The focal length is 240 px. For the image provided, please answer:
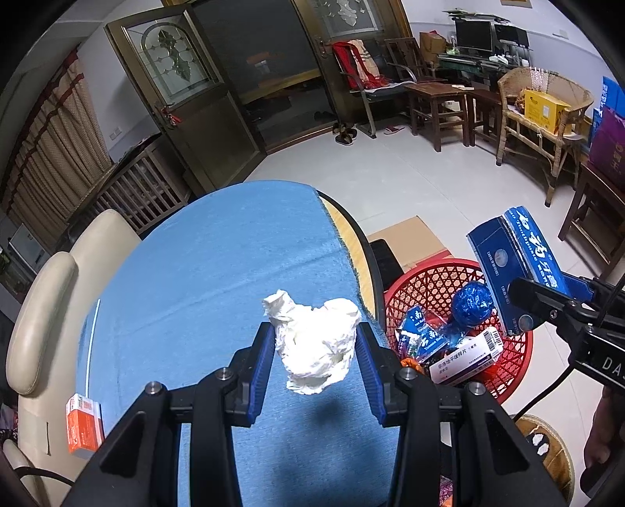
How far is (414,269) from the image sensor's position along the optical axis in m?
0.349

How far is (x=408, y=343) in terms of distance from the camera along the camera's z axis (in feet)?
1.123

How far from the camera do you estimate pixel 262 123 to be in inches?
93.76

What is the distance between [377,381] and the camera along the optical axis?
0.076 m

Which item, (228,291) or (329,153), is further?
(329,153)

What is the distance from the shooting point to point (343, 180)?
5.326 ft

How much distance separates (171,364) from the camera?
32.7 centimetres

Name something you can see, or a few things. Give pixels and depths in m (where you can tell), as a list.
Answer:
- basket (414, 284): 0.360 m
- cream chair (47, 311)
- wicker chair (512, 86)
- blue tablecloth (219, 273): 0.423 m
- blue crumpled ball (472, 302): 0.293 m
- crumpled white tissue wad (313, 344): 0.110 m

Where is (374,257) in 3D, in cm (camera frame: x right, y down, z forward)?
(8.9, -1.5, 33.3)

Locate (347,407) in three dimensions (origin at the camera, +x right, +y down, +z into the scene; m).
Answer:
(0.038, 0.146, 0.220)

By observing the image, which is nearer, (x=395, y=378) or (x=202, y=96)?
(x=395, y=378)

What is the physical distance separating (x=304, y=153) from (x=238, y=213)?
6.175ft

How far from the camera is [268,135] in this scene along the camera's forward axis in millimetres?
2486

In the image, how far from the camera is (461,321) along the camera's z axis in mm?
309

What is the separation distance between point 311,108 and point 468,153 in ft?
6.105

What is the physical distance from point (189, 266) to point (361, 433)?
0.455m

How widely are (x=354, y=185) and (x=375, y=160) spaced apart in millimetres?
355
